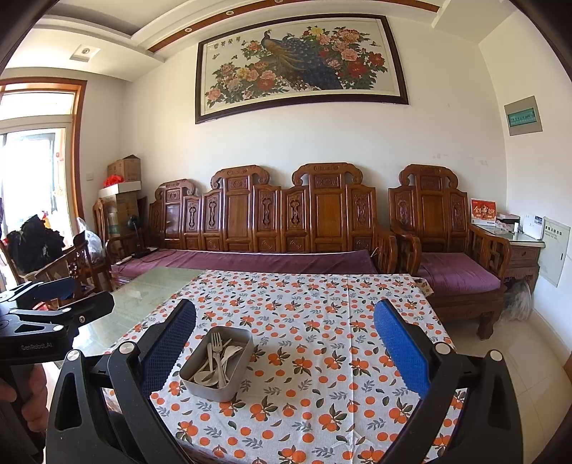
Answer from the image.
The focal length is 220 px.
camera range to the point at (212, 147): 174.2 cm
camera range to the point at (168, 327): 8.8 cm
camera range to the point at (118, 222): 168.5 cm
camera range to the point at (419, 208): 139.1 cm
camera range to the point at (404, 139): 137.1 cm
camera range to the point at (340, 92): 137.3 cm
